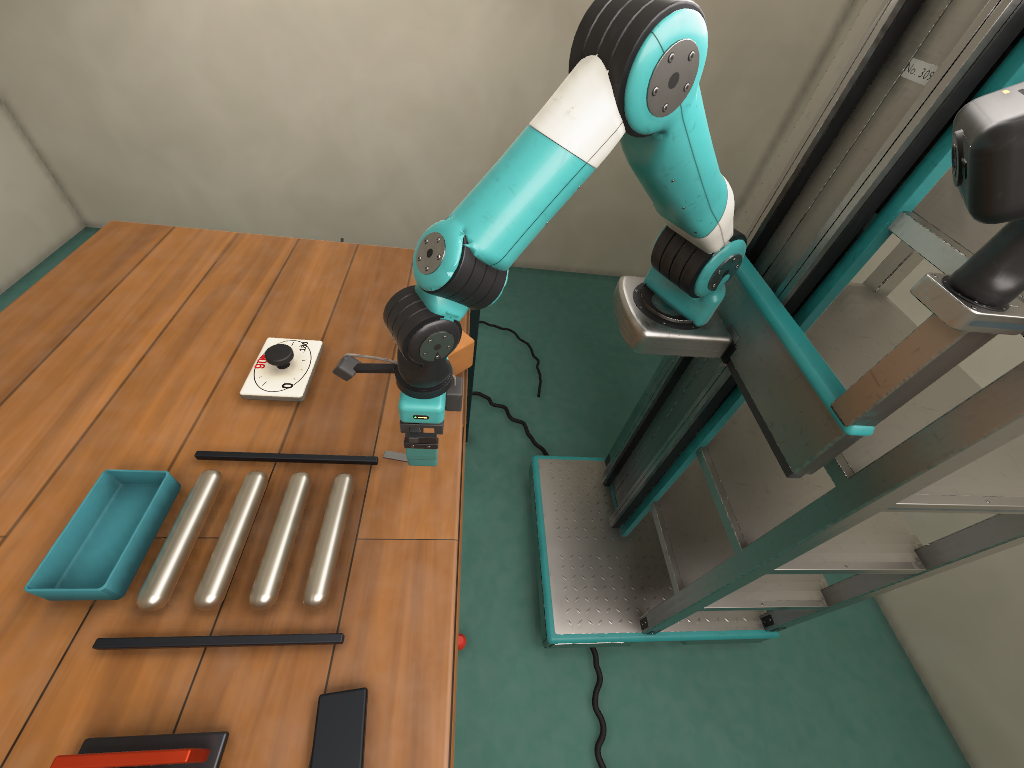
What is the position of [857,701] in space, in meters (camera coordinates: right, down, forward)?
(0.985, 0.905, 1.185)

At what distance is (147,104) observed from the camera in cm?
175.2

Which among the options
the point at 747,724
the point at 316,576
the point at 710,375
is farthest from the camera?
the point at 747,724

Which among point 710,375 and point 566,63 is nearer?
point 710,375

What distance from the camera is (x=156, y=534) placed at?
0.541 m

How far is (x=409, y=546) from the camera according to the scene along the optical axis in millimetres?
575

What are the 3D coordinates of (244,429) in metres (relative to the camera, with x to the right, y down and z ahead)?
(-0.424, 0.072, 0.659)

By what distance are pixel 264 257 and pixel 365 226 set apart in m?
1.370

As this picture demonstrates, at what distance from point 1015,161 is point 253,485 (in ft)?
2.620

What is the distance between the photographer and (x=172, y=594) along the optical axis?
0.501 m

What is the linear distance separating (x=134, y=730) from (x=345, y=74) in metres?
2.089

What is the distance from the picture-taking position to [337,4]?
5.070 feet

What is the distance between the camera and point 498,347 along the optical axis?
6.405 feet

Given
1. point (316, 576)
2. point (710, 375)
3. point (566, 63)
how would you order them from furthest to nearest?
point (566, 63)
point (710, 375)
point (316, 576)

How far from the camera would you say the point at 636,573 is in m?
1.201

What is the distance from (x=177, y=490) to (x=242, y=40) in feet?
6.219

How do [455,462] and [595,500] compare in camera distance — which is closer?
[455,462]

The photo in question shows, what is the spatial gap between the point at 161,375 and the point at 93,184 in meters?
2.113

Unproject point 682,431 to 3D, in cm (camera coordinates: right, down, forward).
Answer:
(36.6, 10.2, 89.1)

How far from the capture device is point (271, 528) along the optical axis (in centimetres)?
56.6

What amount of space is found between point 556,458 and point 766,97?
6.056 feet

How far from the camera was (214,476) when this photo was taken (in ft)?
1.890

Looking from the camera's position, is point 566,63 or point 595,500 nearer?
point 595,500
